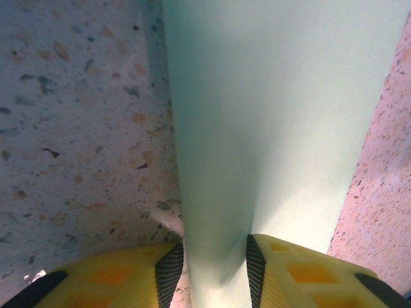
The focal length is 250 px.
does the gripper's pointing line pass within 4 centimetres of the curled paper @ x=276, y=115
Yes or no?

no

